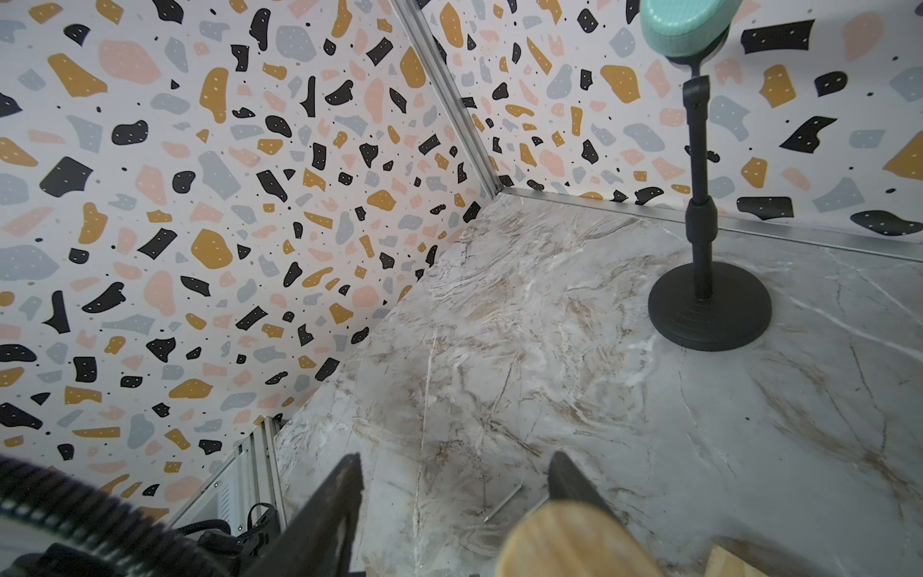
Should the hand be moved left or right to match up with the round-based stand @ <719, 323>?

right

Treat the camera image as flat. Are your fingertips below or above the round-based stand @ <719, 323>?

below

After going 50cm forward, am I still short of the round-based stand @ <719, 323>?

no

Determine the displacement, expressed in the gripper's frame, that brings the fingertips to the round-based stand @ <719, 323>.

right: 28.8cm; down: 10.4cm; forward: 24.1cm

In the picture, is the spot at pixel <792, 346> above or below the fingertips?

above

